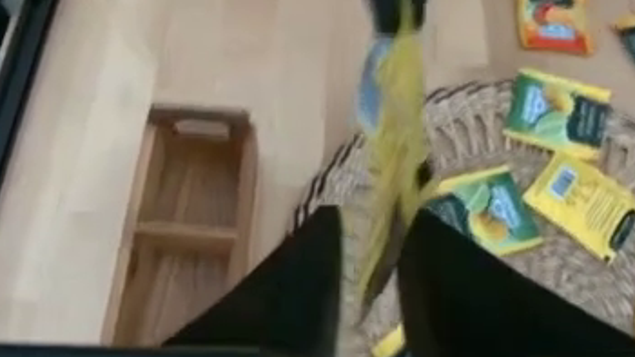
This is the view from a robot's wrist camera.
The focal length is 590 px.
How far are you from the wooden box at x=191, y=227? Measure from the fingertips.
about 0.330 m
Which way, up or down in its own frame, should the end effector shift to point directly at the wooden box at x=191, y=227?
down
